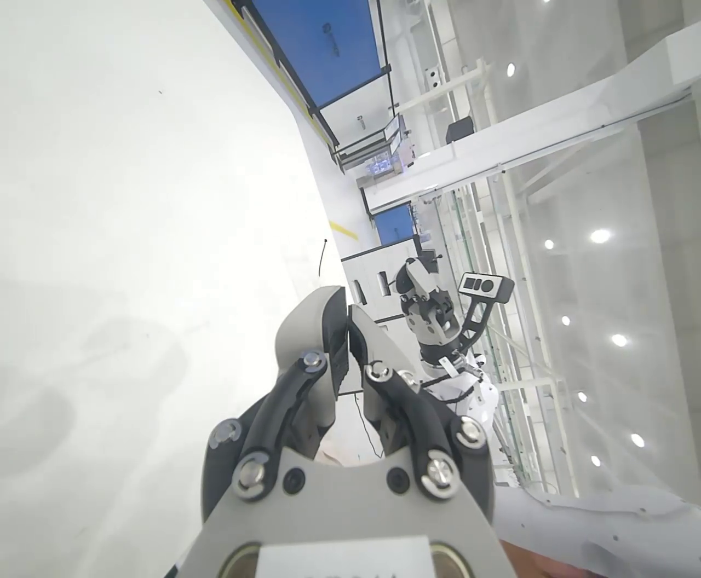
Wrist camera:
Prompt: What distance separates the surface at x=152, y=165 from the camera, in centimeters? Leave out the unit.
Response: 20.5

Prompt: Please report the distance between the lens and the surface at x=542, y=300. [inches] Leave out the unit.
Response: 156.0

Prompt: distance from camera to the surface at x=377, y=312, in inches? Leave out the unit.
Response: 52.0

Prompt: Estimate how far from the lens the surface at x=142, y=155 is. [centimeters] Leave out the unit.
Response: 19.9

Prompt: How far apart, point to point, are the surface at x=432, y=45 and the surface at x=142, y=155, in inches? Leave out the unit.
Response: 224.0

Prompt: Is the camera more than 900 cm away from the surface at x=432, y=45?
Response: No.

